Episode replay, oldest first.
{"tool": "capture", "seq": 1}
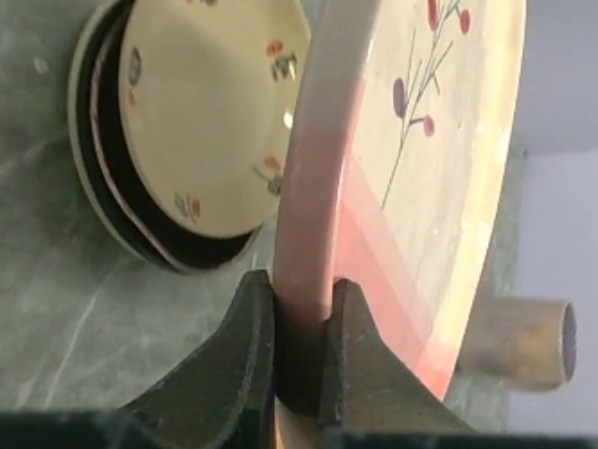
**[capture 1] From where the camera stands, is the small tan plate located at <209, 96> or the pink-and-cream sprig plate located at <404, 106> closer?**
The pink-and-cream sprig plate.

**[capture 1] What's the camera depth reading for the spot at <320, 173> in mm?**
115 mm.

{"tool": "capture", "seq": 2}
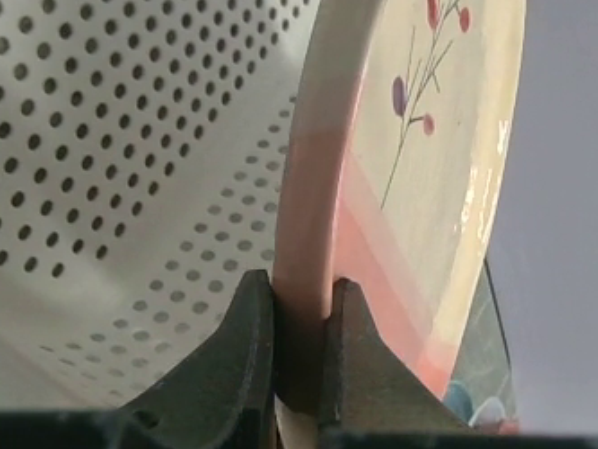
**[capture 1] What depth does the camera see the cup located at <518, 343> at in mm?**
704 mm.

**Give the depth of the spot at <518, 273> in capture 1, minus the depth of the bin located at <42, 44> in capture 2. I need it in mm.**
725 mm.

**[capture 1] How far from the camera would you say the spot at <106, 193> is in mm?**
319 mm.

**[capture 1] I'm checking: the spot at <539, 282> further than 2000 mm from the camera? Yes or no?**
No.

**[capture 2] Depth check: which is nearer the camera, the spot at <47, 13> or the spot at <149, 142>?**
The spot at <47, 13>.

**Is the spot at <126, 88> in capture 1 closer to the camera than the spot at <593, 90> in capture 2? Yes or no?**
Yes.

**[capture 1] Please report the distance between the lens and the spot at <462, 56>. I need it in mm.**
216 mm.

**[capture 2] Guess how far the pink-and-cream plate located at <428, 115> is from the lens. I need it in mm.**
194 mm.

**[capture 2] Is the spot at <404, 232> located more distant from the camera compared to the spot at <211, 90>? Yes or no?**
No.

